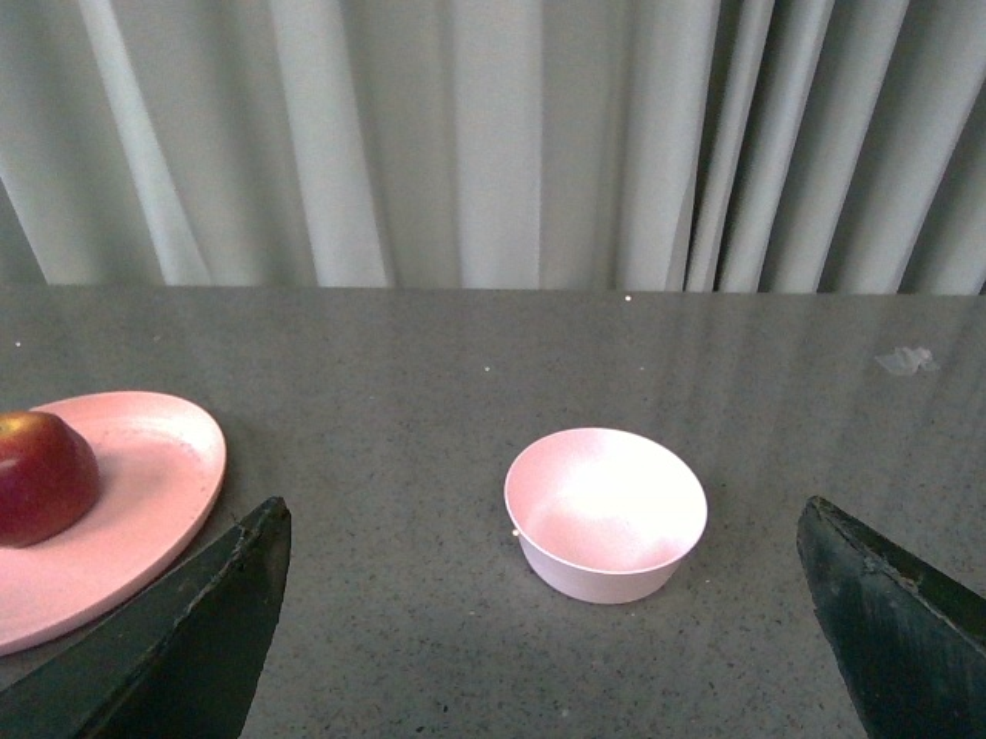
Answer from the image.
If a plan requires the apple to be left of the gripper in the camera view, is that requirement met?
Yes.
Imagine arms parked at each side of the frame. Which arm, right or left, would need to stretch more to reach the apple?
Right.
